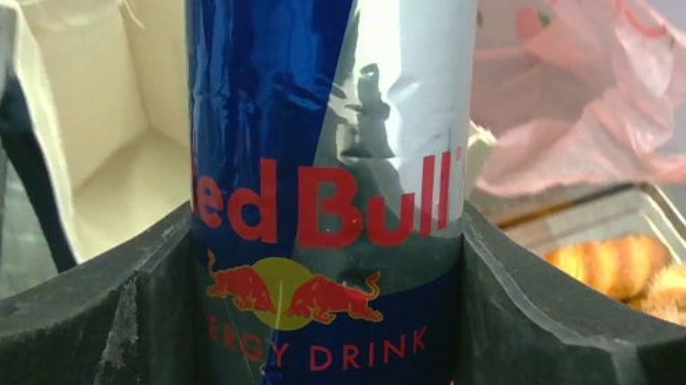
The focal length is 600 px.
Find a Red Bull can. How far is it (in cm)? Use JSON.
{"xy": [332, 51], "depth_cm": 8.8}
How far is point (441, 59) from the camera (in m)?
0.096
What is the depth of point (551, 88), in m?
0.743
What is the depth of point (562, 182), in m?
0.580
